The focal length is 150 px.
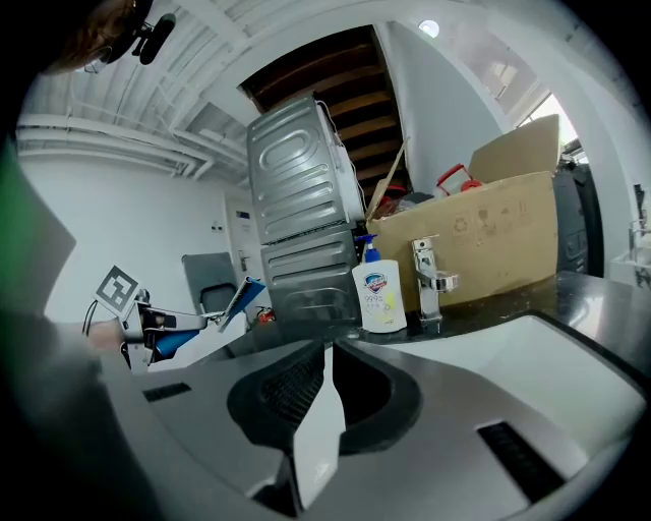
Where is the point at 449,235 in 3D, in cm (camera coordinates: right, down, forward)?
(26.3, -5.8, 28.0)

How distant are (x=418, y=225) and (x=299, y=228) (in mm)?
531

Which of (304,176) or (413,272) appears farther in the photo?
(304,176)

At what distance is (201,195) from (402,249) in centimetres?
265.4

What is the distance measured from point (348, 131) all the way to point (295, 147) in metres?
1.184

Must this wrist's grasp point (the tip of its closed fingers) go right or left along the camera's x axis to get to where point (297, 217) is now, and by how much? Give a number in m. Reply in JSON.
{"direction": "left", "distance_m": 0.139}

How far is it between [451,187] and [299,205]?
607 mm

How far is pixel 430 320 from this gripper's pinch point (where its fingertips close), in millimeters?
288

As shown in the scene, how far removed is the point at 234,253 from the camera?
87.07 inches

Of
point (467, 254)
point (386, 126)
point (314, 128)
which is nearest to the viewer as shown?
point (467, 254)

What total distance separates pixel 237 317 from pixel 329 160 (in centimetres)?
82.3

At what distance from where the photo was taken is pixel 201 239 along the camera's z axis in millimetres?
1734

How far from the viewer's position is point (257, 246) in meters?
2.715

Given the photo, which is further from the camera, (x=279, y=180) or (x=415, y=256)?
(x=279, y=180)

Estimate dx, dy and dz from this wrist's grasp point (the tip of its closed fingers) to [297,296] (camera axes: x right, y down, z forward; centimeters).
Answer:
(-14.7, 12.1, 65.0)

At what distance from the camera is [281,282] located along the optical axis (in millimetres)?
782

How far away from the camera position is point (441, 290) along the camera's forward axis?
0.183 meters

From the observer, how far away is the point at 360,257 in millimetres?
659

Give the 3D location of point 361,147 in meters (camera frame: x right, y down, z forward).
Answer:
(0.406, -1.396, 1.581)

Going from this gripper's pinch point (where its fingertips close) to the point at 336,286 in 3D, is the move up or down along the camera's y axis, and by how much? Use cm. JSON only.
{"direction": "down", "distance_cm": 5.6}

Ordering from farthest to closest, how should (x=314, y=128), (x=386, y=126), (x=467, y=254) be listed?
(x=386, y=126) → (x=314, y=128) → (x=467, y=254)

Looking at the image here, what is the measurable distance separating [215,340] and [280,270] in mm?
476

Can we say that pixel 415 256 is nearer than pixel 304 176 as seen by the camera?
Yes

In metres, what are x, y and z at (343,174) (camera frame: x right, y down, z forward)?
(0.072, -0.416, 0.667)

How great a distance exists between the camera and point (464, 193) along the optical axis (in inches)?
9.82

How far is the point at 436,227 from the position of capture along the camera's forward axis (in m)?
0.288

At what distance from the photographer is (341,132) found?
141.7 centimetres
